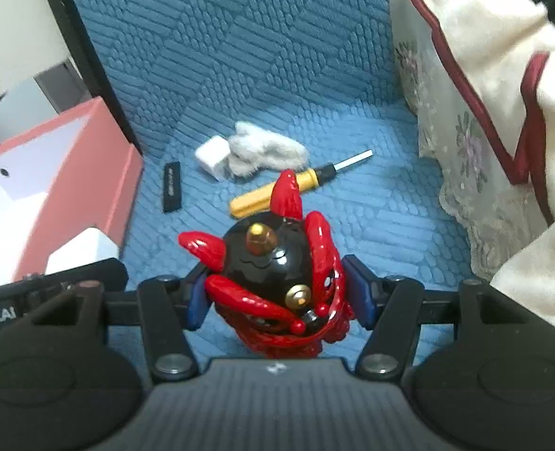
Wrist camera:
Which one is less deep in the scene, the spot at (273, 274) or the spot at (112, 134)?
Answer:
That's the spot at (273, 274).
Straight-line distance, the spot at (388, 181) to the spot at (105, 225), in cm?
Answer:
approx 31.3 cm
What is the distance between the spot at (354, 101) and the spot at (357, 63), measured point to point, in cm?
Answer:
roughly 5.4 cm
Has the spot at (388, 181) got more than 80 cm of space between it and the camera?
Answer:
Nope
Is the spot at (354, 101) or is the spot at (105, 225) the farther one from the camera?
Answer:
The spot at (354, 101) is more distant.
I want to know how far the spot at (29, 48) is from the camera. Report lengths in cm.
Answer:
Roughly 34.4 cm from the viewpoint.
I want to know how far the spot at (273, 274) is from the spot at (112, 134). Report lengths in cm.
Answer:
About 37.5 cm.
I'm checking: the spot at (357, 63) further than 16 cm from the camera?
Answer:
Yep
